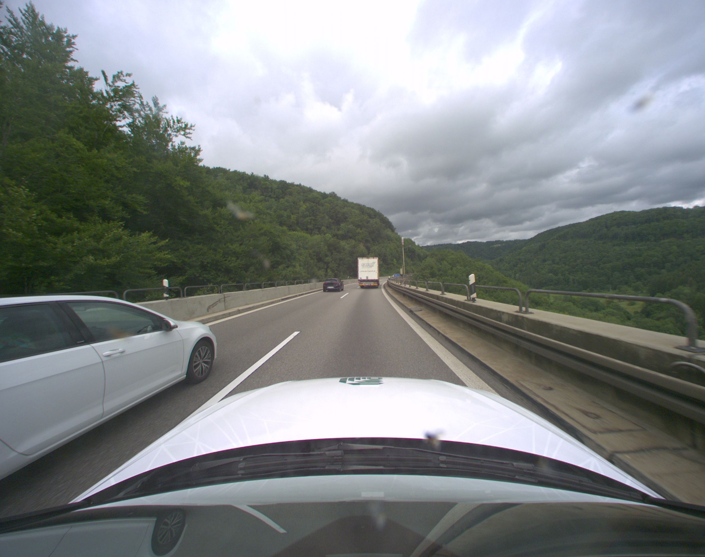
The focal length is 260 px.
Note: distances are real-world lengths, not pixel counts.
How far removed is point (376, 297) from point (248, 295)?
29.9 feet

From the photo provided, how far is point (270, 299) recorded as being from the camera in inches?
673

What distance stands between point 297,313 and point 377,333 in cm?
528

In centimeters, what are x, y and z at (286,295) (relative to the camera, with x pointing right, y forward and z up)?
(-537, 1991, -140)

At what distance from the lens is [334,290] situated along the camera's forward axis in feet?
92.2

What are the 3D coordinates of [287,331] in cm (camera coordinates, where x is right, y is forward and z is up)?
(-198, 748, -154)

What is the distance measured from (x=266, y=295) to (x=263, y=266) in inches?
254

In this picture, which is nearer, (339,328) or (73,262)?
(339,328)

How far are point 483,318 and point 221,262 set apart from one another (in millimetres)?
17254

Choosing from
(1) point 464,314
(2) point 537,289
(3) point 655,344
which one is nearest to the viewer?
(3) point 655,344

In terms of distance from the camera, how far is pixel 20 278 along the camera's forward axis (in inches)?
398

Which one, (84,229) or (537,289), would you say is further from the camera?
(84,229)

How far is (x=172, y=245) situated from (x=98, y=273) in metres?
10.4

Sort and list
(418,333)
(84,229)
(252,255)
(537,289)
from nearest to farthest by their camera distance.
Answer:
(537,289)
(418,333)
(84,229)
(252,255)

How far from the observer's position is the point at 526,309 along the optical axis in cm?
458

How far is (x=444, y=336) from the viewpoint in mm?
6125

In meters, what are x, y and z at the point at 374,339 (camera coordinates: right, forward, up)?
(0.41, 6.47, -1.52)

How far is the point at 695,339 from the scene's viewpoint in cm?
238

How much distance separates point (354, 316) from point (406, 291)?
21.3 ft

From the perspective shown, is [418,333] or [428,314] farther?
[428,314]

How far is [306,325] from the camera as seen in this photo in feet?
26.7

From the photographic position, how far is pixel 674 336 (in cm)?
246

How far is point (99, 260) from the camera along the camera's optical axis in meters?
8.46
